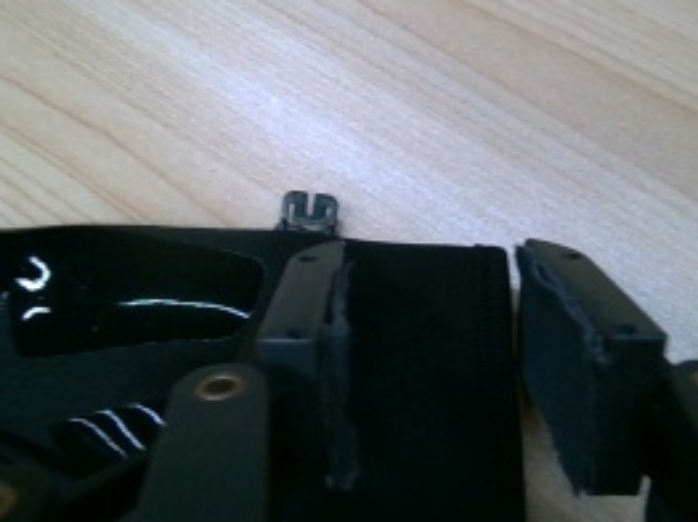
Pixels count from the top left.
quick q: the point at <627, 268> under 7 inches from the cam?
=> yes
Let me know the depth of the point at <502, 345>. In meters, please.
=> Roughly 0.090 meters from the viewpoint.
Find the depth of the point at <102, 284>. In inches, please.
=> Around 4.4 inches.
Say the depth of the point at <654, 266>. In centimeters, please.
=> Somewhere near 11.1 centimeters.
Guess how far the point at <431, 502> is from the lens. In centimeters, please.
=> Estimated at 9.5 centimeters.
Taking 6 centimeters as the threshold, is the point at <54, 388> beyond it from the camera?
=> yes
